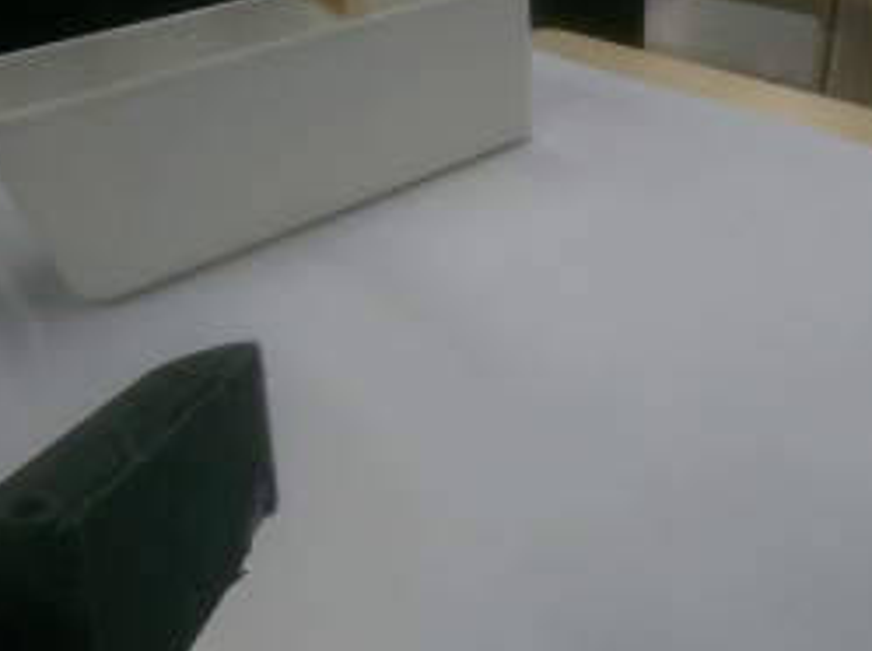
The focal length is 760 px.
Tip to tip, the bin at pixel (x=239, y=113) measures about 258 millimetres.
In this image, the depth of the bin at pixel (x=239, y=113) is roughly 344 millimetres.
